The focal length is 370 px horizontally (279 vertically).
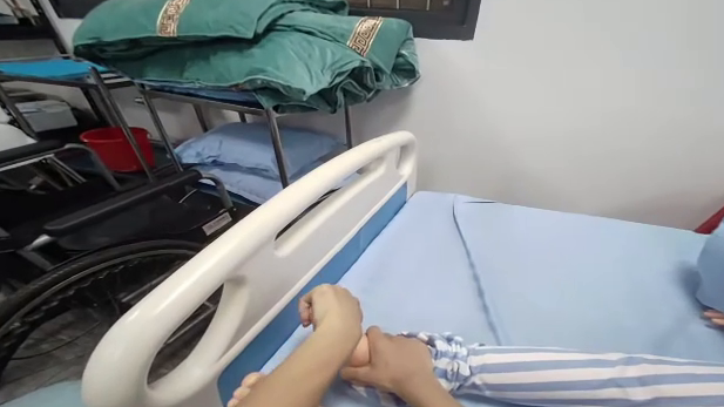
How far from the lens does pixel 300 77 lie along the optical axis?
36.19 inches

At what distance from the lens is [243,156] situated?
1.425 metres

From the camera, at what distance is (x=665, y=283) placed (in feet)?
2.242

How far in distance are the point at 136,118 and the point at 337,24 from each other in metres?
1.676

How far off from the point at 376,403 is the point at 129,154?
1.697 meters

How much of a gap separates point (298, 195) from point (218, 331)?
0.239 meters

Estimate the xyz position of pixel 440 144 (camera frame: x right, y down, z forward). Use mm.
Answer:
(355, -347, 1646)

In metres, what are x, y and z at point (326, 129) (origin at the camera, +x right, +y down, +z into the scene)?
(-0.138, -0.397, 1.589)

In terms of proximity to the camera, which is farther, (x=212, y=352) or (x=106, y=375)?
(x=212, y=352)

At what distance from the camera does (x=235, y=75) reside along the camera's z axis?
101.9cm

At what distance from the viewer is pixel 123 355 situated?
321 millimetres

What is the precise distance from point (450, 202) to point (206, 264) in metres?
0.747

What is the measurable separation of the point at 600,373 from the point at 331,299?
37.0 cm

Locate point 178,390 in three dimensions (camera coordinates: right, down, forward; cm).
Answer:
(-18.9, 25.6, 38.0)

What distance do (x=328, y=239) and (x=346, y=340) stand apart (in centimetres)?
26.4

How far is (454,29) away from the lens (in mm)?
1233

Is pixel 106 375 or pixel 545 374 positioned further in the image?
pixel 545 374

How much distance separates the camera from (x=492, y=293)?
2.143 feet

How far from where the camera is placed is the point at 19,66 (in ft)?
5.506

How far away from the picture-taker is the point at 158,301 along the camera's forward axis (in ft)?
1.141
